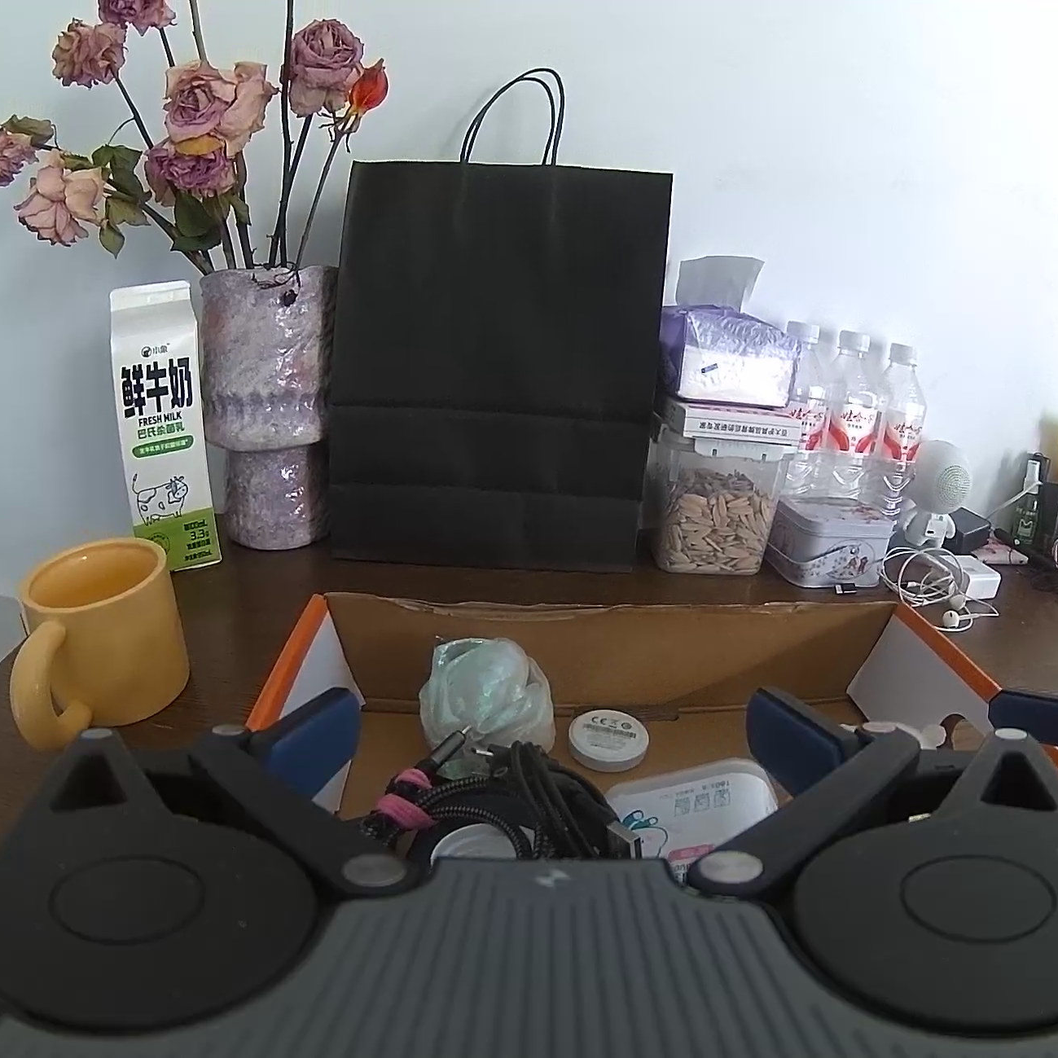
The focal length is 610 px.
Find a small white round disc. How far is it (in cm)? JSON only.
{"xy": [608, 738], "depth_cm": 29.4}
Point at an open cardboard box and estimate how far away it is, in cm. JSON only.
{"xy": [623, 642], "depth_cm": 30.9}
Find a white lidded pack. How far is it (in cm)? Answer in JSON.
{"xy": [691, 806], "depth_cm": 18.2}
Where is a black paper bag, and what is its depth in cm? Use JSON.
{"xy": [496, 357], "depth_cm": 44.6}
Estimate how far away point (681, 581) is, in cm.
50.0
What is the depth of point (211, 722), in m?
0.284
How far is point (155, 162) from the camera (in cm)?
28.3
